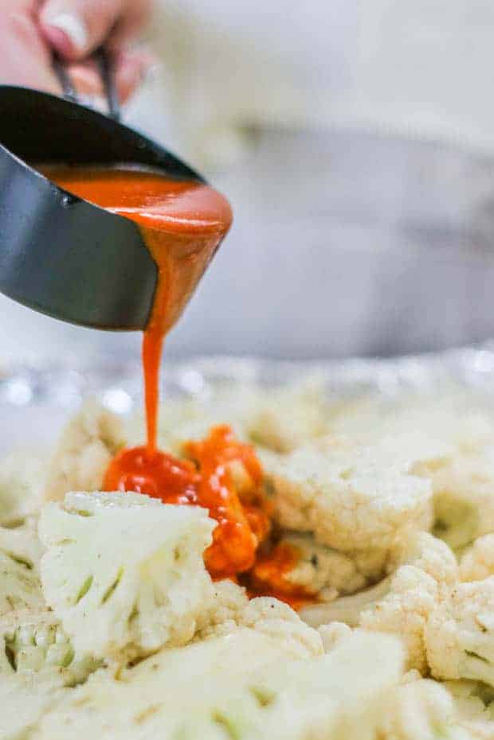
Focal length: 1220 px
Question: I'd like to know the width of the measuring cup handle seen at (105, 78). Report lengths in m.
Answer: 0.017 m

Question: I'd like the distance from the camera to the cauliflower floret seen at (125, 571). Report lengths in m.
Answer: Maybe 0.269 m.

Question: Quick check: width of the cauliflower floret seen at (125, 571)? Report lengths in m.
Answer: Roughly 0.040 m.

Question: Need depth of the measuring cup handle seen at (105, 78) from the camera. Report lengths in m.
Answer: That's 0.364 m.

